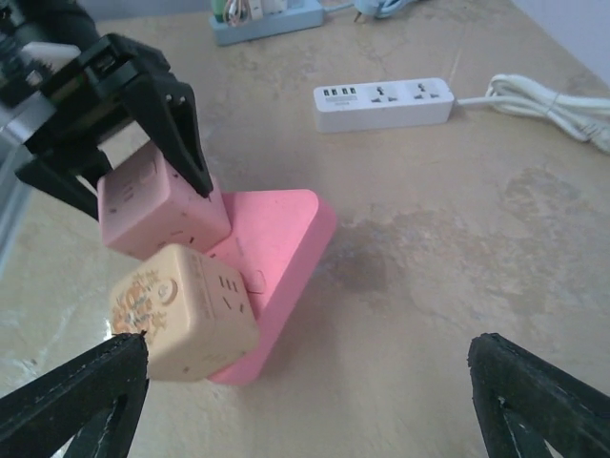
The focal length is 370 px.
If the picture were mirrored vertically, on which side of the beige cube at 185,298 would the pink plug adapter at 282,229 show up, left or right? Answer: right
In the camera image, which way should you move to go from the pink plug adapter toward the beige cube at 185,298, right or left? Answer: left
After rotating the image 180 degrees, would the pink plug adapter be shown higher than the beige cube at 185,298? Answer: no
